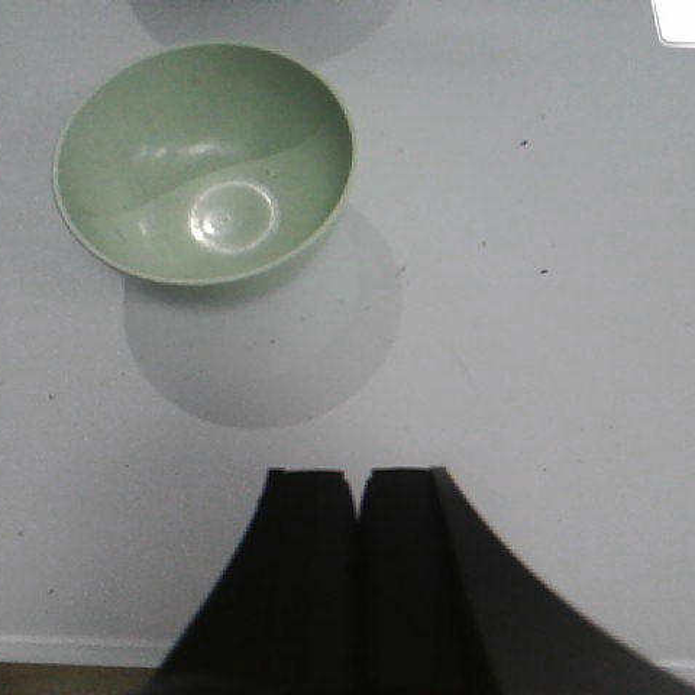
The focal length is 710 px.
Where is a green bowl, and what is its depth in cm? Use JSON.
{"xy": [201, 167], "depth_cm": 39.1}
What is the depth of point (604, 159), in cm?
38.7
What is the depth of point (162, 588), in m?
0.298
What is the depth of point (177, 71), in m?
0.365
